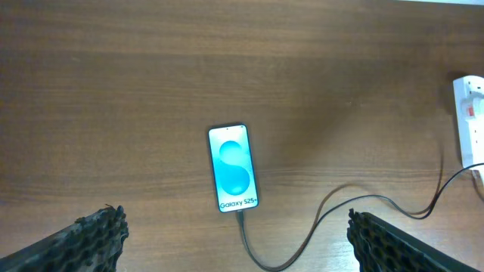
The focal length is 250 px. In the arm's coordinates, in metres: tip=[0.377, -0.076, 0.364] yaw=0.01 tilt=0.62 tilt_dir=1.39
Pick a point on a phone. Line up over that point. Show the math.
Phone: pixel (234, 176)
Spot straight below the gripper: (214, 184)
Gap right in the picture ≈ 0.038 m
Gap up in the picture ≈ 0.015 m
Picture right, in the arm's axes = (cos(yaw), sin(yaw)) = (cos(0.01), sin(0.01)) = (1.000, 0.010)
Picture up, in the arm's axes = (-sin(yaw), cos(yaw)) = (-0.010, 1.000)
Move = gap right * picture right + gap up * picture up = 0.038 * (1.000, 0.010) + 0.015 * (-0.010, 1.000) = (0.038, 0.015) m
New position = tip + move = (0.377, -0.076) + (0.038, 0.015) = (0.415, -0.061) m
Length of the move = sqrt(0.038^2 + 0.015^2) = 0.041 m
Lined up before moving (within 0.02 m)? 0.041 >= 0.02, so no
